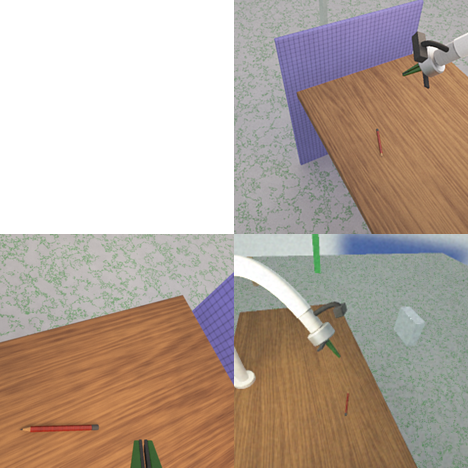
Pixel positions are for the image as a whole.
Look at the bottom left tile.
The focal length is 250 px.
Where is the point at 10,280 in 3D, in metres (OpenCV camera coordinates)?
(-0.556, -0.371, 1.333)

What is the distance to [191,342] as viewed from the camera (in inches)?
21.15

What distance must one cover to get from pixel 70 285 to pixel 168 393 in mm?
1115

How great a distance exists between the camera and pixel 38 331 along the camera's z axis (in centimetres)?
127.0

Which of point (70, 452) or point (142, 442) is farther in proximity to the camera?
point (142, 442)

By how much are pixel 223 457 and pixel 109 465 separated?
8.51 inches

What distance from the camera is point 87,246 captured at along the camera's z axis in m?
1.574

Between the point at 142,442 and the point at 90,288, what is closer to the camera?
the point at 142,442

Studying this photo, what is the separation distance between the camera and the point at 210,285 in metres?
1.772

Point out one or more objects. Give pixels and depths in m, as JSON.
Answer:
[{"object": "pencil", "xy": [61, 428], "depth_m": 0.389}]

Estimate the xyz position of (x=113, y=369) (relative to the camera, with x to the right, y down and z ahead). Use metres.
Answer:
(-0.007, 0.034, 0.460)

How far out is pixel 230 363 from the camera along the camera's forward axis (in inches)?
28.00

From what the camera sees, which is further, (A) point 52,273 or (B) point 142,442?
(A) point 52,273

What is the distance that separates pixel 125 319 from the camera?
509mm

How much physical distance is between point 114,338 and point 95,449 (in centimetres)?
20.0

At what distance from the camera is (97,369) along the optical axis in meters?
0.452

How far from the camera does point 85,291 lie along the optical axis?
1442 mm

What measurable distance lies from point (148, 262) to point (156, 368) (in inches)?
53.09
